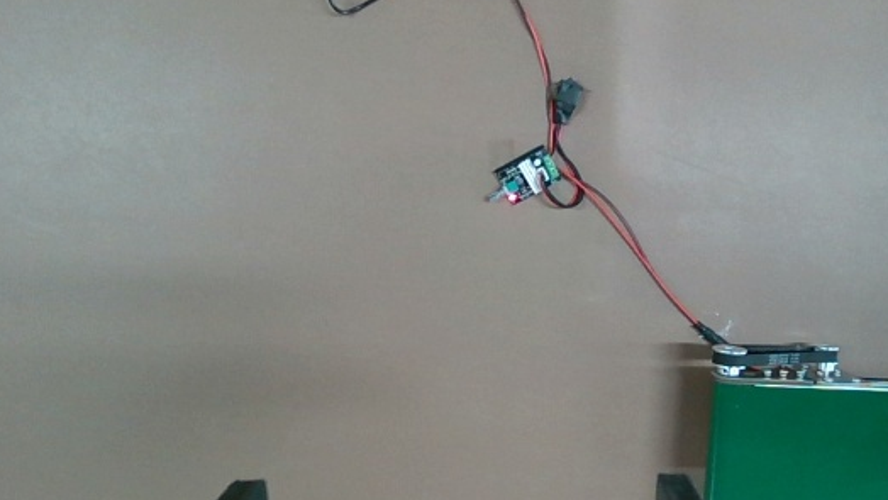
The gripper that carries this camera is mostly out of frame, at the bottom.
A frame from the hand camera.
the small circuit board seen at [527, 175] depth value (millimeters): 574
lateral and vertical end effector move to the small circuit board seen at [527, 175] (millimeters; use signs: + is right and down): (+26, -85)
